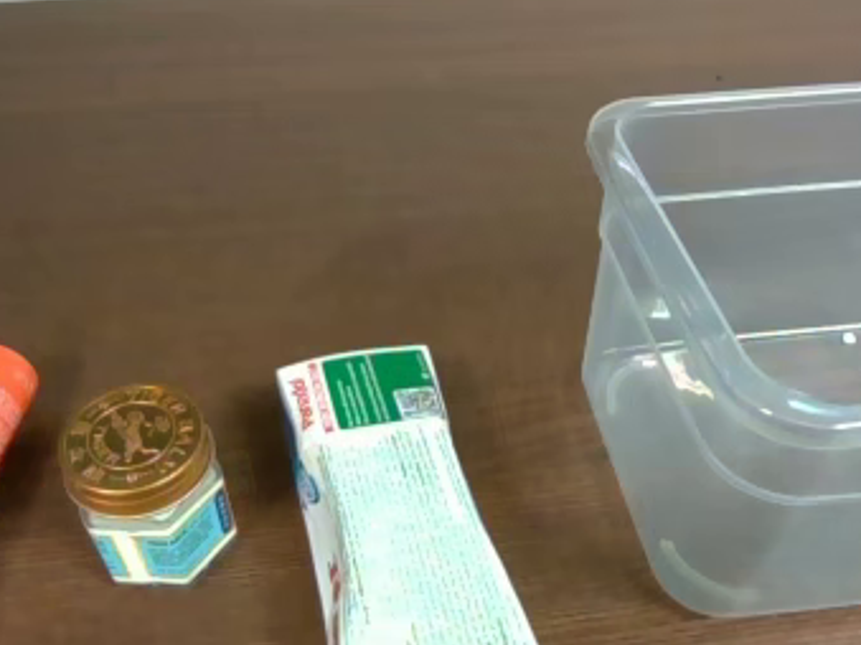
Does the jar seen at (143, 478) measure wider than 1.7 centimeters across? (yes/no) yes
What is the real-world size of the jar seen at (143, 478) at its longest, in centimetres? 6.0
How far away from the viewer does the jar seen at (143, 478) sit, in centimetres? 21.6
